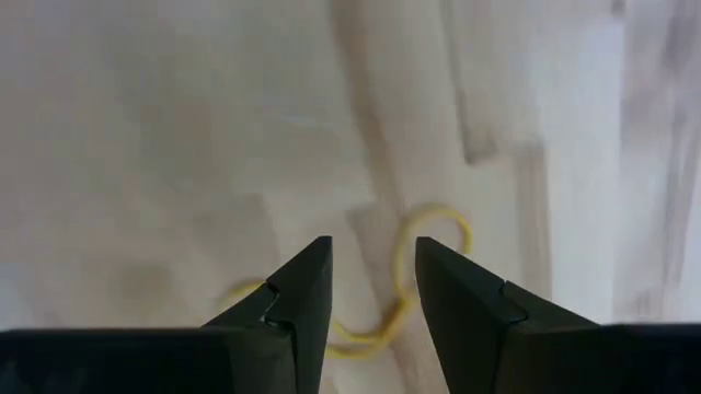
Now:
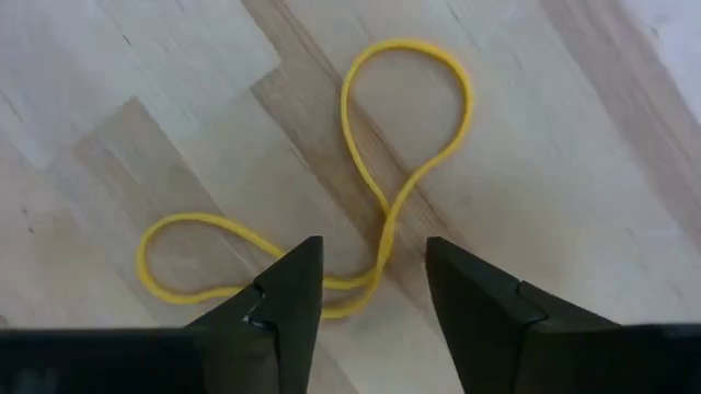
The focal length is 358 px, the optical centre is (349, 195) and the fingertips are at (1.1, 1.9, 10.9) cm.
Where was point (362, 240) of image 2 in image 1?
[379, 315]
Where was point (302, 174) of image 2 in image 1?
[360, 274]
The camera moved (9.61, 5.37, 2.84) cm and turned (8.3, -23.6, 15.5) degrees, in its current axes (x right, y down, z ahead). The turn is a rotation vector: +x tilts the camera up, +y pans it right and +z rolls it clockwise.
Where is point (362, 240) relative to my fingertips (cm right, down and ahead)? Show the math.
Same point in image 1: (379, 315)
Lens distortion: small
With the camera's turn undone = (379, 315) rotated by (-8.3, 23.6, -15.5) degrees = (598, 363)
Shift in x = 598 − 362 = 236 px
Pixels from centre = 598 − 349 = 249 px
Depth = (focal length × move right − pixels from centre × move ahead) ÷ shift = (358 × 9.61 − 249 × 2.84) ÷ 236 = (3440.38 − 707.16) ÷ 236 = 2733.22 ÷ 236 = 11.6 cm
Right of the camera = (x − centre x) × depth ÷ focal length = (362 − 349) × 11.6 ÷ 358 = 0.4 cm
Down from the camera = (y − centre y) × depth ÷ focal length = (240 − 195) × 11.6 ÷ 358 = 1.5 cm
From the fingertips = (right, down, depth) − fingertips = (0.4, 1.5, 11.6) − (1.1, 1.9, 10.9) = (-0.7, -0.4, 0.7) cm
Is that point where the fingertips would close? maybe
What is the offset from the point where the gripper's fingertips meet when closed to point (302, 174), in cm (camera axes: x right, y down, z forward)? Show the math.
Same point in image 1: (360, 274)
Lens distortion: small
With the camera's turn undone = (360, 274) rotated by (-8.3, 23.6, -15.5) degrees = (555, 315)
Shift in x = 555 − 302 = 253 px
Pixels from centre = 555 − 349 = 206 px
Depth = (focal length × move right − pixels from centre × move ahead) ÷ shift = (358 × 9.61 − 206 × 2.84) ÷ 253 = (3440.38 − 585.04) ÷ 253 = 2855.34 ÷ 253 = 11.3 cm
Right of the camera = (x − centre x) × depth ÷ focal length = (302 − 349) × 11.3 ÷ 358 = -1.5 cm
Down from the camera = (y − centre y) × depth ÷ focal length = (174 − 195) × 11.3 ÷ 358 = -0.7 cm
From the fingertips = (right, down, depth) − fingertips = (-1.5, -0.7, 11.3) − (1.1, 1.9, 10.9) = (-2.6, -2.6, 0.4) cm
Is that point where the fingertips would close? no
